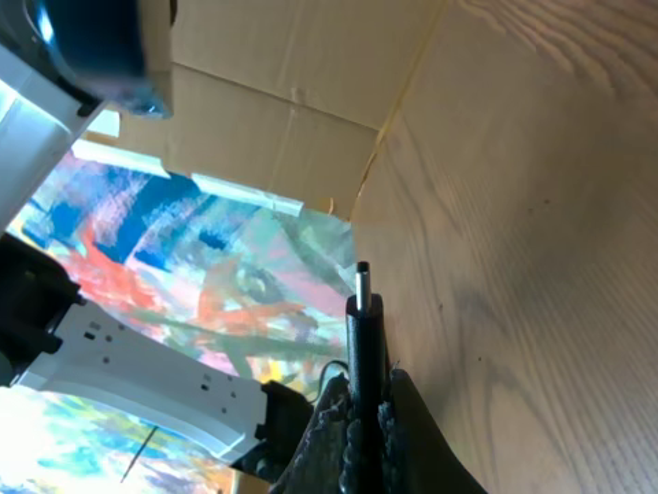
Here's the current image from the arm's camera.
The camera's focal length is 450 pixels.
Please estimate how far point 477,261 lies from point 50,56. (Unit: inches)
13.9 in
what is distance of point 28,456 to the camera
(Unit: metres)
1.509 m
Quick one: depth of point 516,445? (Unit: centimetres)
30.8 cm
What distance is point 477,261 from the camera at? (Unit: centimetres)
41.6 cm
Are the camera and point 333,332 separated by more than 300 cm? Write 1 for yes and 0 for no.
0
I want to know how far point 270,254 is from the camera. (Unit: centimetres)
104.6 cm
